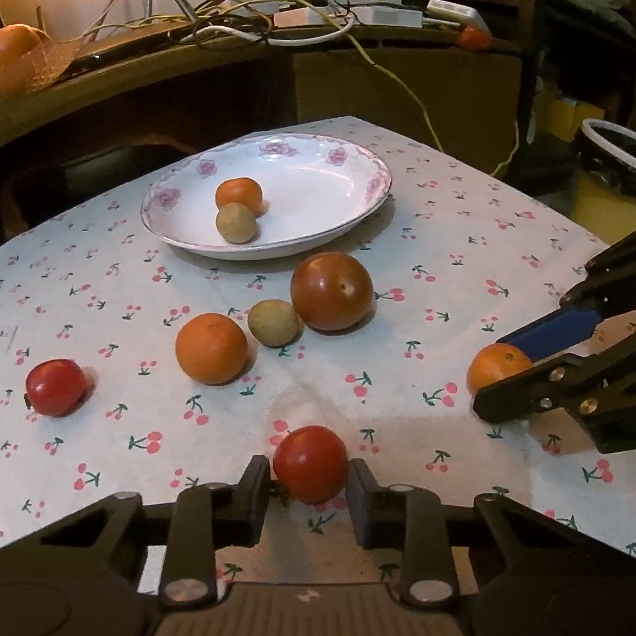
the red tomato at pixel (311, 457) span across: 2.7 centimetres.
the tan fruit at pixel (275, 324) breadth: 2.5 centimetres.
distance from camera to the white flowered plate at pixel (321, 185): 31.6 centimetres.
the red tomato at pixel (311, 457)/the tan fruit at pixel (275, 324) closer to camera: The red tomato.
